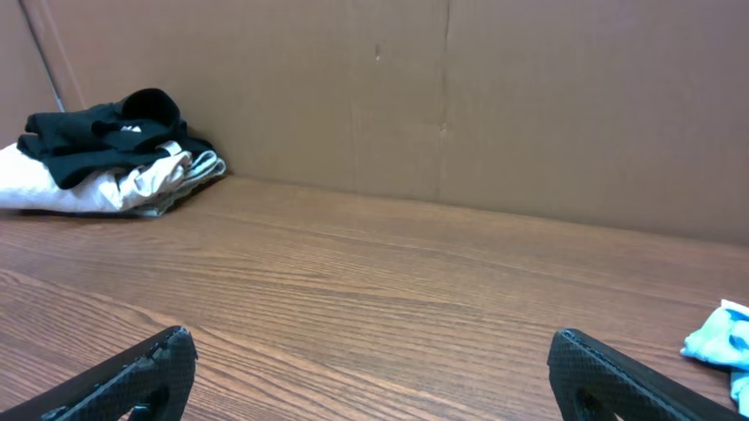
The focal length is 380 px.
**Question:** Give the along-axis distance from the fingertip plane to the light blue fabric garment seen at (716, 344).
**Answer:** 0.173 metres

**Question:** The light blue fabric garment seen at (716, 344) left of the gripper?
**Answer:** no

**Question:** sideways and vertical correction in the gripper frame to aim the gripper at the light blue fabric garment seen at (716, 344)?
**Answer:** 0.292 metres right and 0.166 metres down

